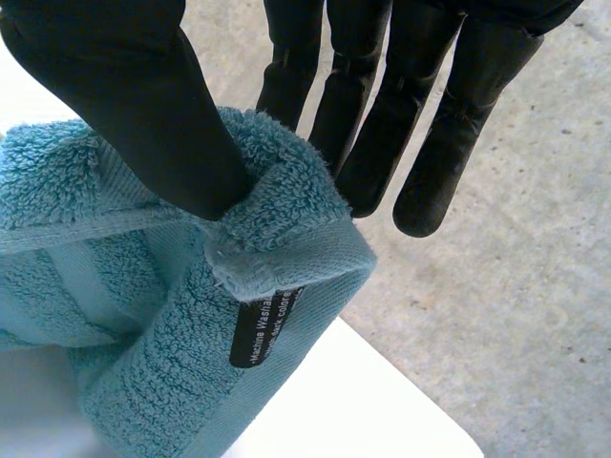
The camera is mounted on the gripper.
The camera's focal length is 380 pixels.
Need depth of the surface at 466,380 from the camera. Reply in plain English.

The z-distance from the camera to the surface at 466,380 is 24.0 in.

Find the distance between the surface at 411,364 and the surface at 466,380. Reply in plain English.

The 3D distance between the surface at 411,364 and the surface at 466,380 comes to 3.5 in.

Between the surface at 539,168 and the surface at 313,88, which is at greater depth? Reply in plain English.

Given the surface at 539,168 and the surface at 313,88, the farther one from the lens is the surface at 313,88.

